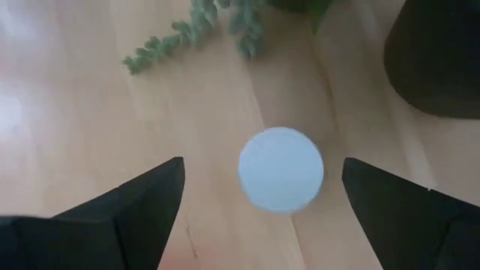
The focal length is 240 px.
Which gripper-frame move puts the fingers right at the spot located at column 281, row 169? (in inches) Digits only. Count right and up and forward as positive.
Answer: [+0.2, +0.5, -0.7]
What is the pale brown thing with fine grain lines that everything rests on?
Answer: It is a wooden surface.
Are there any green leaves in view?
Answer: Yes, near the top.
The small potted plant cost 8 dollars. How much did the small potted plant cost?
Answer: It cost 8 dollars.
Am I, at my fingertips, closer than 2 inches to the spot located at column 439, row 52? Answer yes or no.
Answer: no
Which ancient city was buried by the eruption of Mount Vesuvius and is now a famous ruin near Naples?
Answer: The Roman city of Pompeii was buried by the eruption in 79 AD.
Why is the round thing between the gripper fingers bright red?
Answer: It's pale blue, not red.
